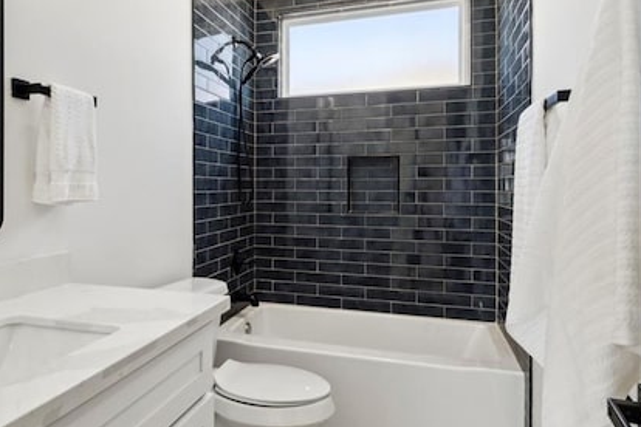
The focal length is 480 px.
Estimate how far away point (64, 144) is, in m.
1.457
